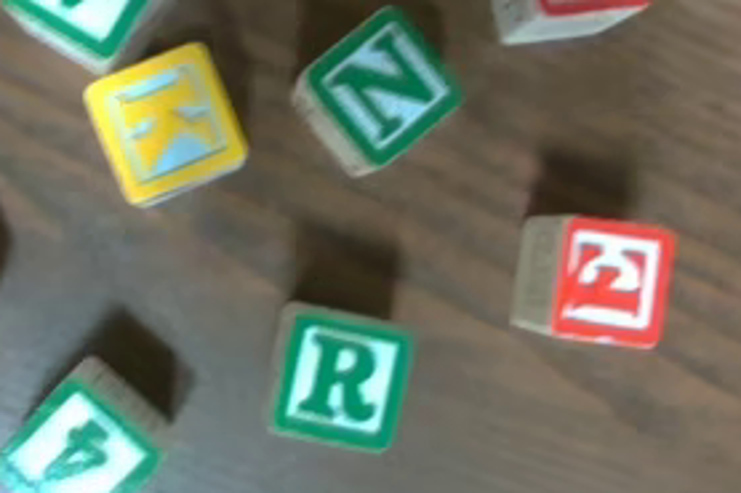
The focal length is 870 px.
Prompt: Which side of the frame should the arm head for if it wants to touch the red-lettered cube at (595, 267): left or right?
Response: right

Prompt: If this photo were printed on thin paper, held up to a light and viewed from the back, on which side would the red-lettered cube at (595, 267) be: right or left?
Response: left

